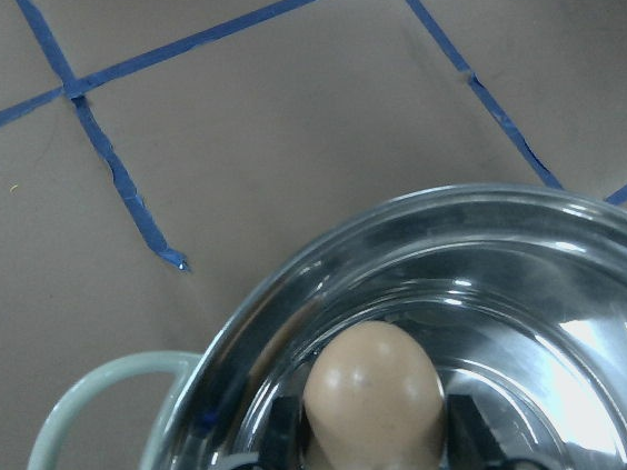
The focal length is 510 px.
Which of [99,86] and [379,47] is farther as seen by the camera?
[379,47]

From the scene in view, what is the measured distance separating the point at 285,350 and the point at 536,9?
353 mm

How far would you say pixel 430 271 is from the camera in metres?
0.20

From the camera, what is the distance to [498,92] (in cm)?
36.2

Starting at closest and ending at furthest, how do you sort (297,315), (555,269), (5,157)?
(297,315) → (555,269) → (5,157)

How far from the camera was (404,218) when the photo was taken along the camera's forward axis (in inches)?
7.04

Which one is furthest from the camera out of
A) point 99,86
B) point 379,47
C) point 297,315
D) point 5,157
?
point 379,47

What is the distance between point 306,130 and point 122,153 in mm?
113

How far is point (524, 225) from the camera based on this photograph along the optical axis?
187 millimetres

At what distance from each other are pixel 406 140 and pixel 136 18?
19.6cm

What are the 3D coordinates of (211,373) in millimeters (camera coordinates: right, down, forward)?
(-32, 44, 162)

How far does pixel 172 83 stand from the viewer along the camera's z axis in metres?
0.33

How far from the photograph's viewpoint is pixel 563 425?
0.702ft

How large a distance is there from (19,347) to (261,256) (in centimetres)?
13.4

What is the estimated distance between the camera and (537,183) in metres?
0.34

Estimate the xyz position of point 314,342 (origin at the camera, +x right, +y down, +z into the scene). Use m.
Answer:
(0.000, 0.039, 0.187)

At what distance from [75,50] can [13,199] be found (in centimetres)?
10.5

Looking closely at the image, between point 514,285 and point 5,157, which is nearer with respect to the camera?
point 514,285

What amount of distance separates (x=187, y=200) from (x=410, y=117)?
0.515 feet

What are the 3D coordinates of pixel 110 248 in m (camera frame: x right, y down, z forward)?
(-0.114, 0.008, 0.294)

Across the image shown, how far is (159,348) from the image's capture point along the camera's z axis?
28.0cm

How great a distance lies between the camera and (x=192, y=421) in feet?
0.52
